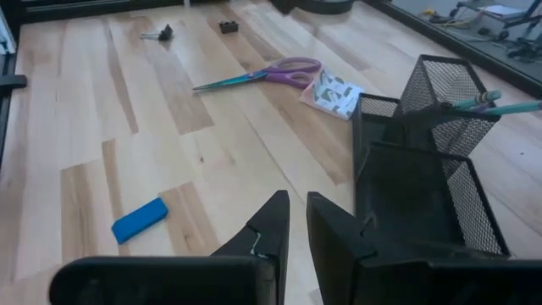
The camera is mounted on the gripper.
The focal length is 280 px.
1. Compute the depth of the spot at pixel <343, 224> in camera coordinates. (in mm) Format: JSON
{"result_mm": 75}
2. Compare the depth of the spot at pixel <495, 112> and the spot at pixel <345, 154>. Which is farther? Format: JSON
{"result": "spot at pixel <345, 154>"}
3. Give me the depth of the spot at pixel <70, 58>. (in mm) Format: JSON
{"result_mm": 442}
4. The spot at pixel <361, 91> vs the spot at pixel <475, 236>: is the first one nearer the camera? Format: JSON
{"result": false}
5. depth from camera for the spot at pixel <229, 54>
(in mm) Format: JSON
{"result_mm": 479}
